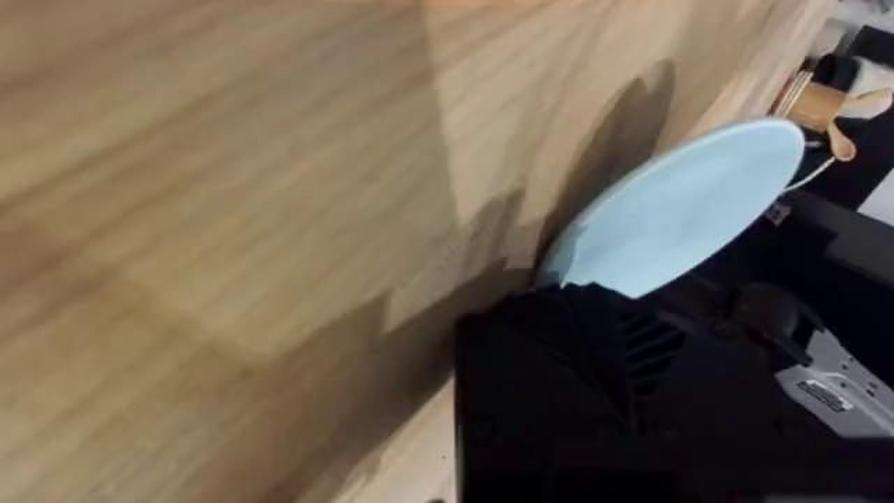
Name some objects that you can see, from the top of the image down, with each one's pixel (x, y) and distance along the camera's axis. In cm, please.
- brown utensil holder: [815, 108]; 71.8 cm
- wooden spoon: [841, 146]; 72.1 cm

